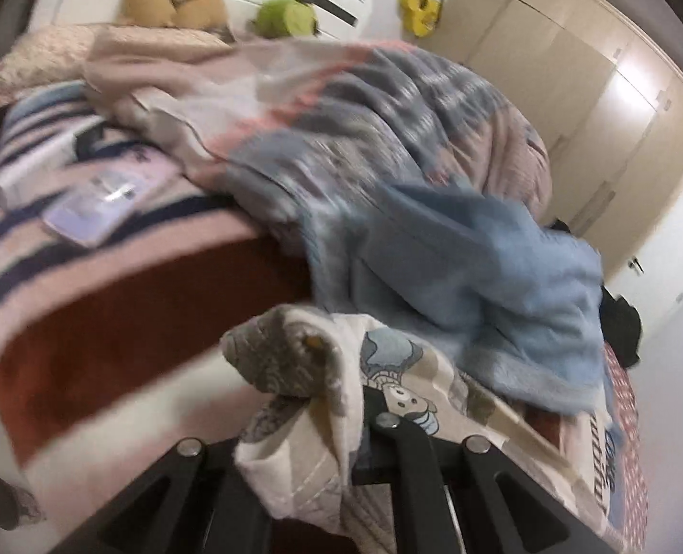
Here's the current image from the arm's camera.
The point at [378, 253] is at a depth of 178 millimetres.
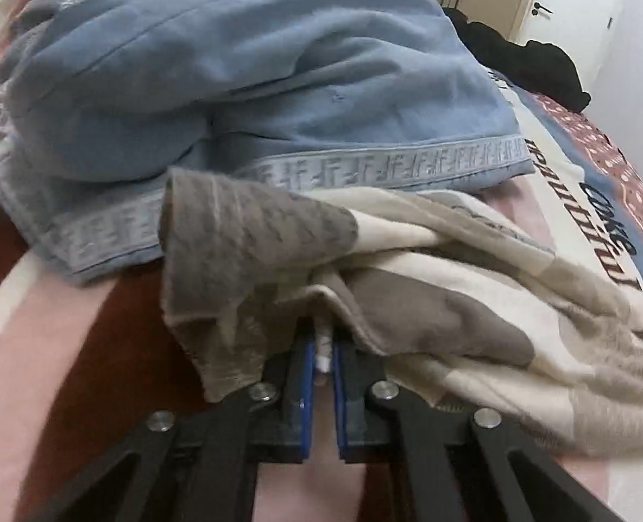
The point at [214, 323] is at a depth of 97 millimetres.
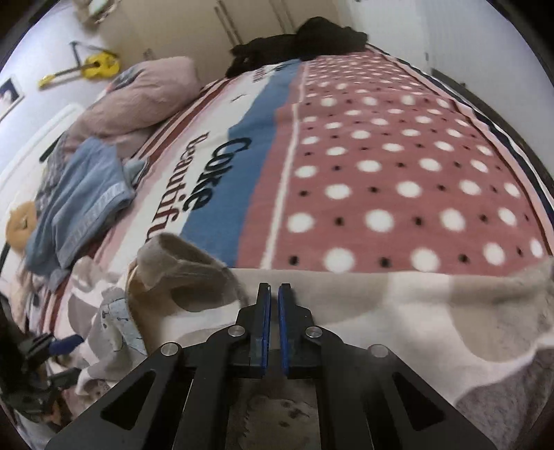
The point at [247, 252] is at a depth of 164 millimetres.
